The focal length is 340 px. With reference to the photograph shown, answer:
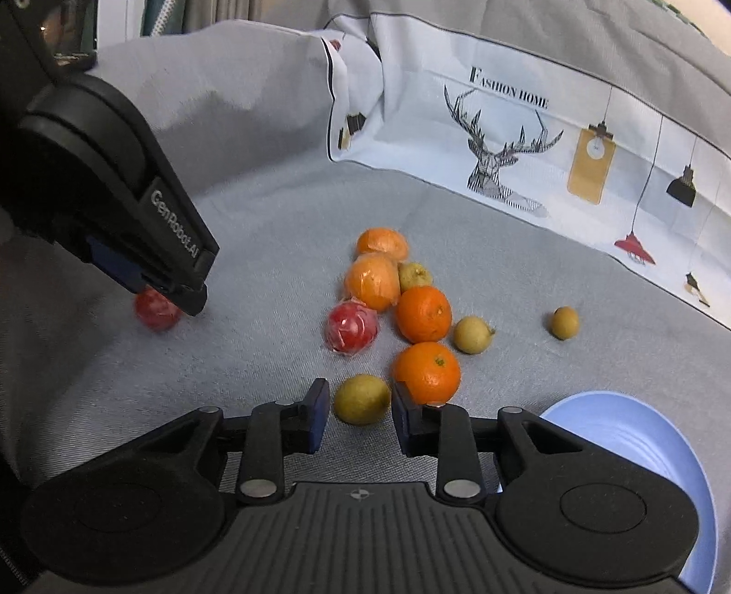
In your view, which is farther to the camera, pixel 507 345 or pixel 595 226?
pixel 595 226

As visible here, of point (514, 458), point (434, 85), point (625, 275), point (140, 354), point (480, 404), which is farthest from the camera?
point (434, 85)

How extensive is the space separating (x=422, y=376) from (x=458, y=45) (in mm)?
515

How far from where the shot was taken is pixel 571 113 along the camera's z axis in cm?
39.6

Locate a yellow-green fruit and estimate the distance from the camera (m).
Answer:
(363,398), 0.158 m

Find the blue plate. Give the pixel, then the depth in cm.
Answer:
(641,441), 14.9 cm

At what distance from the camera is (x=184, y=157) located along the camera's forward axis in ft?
0.797

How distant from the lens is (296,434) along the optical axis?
91 mm

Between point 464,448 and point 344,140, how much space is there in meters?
0.429

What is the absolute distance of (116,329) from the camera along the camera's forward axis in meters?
0.227

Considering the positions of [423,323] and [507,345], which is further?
[507,345]

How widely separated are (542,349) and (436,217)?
20.4 centimetres

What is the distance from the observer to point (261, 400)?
0.629 ft

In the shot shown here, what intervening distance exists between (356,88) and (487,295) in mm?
350

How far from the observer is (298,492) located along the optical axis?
5.6cm

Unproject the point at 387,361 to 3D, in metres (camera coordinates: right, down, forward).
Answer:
(0.014, 0.041, 0.219)

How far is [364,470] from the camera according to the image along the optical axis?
0.524ft

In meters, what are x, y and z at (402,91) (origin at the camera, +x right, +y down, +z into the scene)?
(0.059, -0.322, 0.476)

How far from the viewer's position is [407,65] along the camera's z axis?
0.459 metres
